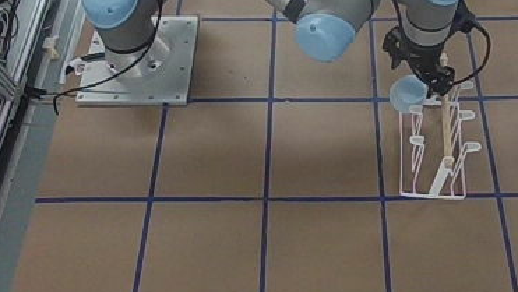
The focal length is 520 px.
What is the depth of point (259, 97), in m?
1.184
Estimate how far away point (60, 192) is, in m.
1.068
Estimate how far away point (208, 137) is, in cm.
113.4
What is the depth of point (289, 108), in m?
1.171
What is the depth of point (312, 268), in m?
0.991
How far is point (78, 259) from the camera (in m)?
1.002
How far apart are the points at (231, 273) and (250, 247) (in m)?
0.059
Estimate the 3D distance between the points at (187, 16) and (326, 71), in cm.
38.2
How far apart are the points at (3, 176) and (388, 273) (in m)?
1.656
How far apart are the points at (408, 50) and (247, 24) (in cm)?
55.0
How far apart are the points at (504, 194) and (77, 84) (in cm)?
98.2
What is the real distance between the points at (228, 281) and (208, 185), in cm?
20.8
